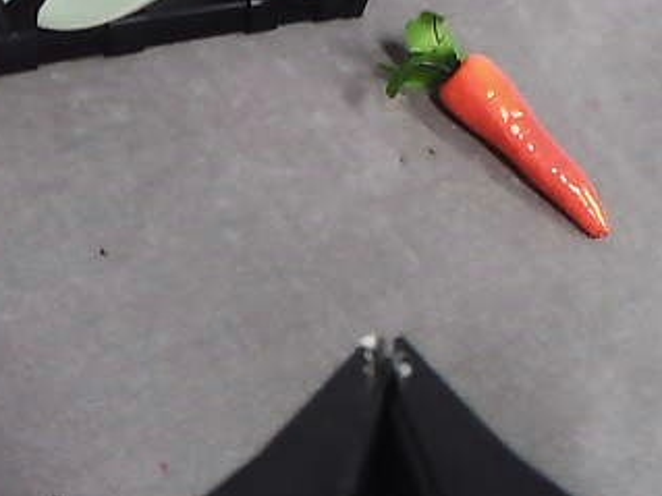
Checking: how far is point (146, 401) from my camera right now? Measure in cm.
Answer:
41.5 cm
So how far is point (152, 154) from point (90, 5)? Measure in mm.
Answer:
87 mm
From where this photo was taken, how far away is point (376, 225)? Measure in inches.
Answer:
20.5 in
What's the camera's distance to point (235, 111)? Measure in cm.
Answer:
54.2 cm
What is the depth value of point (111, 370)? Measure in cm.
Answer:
41.9 cm
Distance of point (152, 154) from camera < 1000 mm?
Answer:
yes
